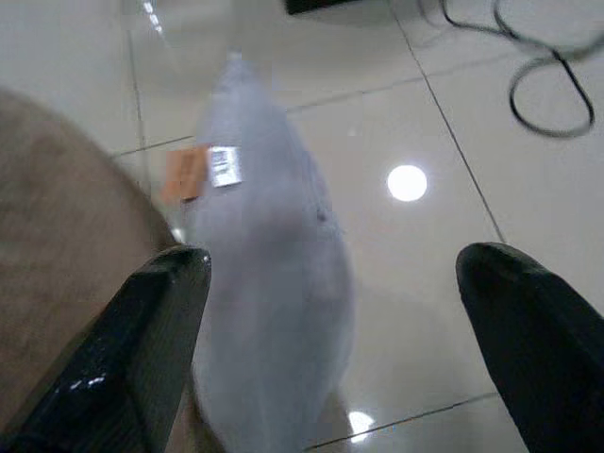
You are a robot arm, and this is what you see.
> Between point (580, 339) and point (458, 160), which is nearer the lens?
Point (580, 339)
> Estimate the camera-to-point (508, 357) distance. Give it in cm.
7.9 centimeters
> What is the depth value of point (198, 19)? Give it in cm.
78.0 centimeters
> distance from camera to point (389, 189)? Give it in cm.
64.1 centimeters
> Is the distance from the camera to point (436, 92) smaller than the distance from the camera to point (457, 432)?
No
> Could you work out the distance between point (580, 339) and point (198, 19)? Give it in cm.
88.6 centimeters
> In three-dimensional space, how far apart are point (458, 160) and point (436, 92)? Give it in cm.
13.9 centimeters
